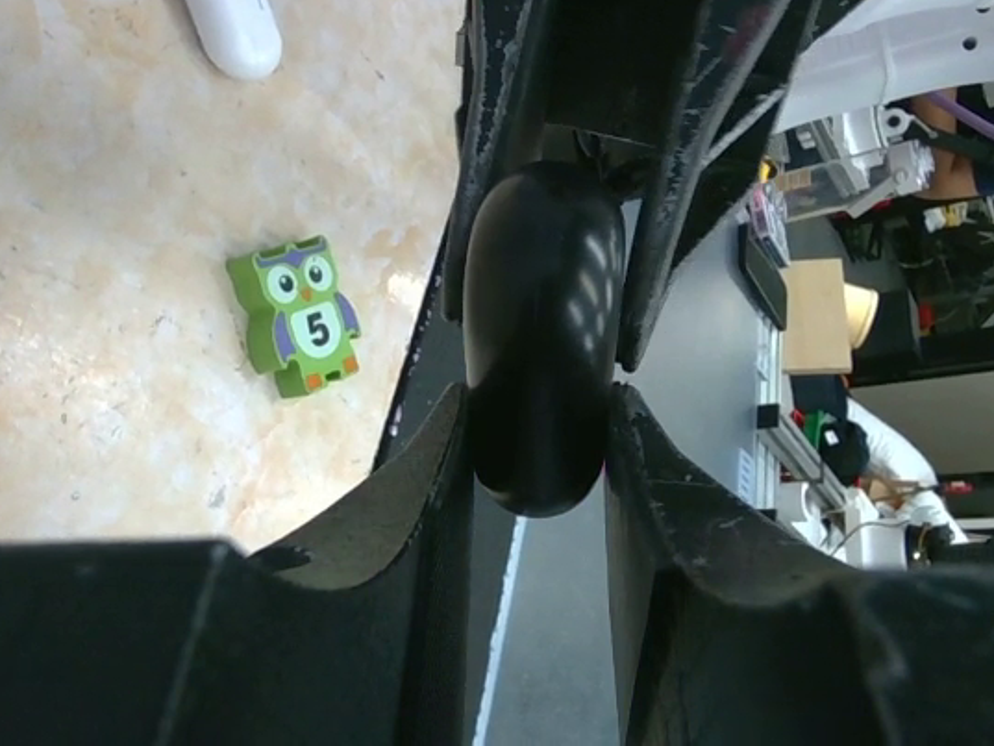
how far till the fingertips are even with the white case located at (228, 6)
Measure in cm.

Close to 25.7 cm.

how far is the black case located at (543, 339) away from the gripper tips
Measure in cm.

It's 3.8 cm.

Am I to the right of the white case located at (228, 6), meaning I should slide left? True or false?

true

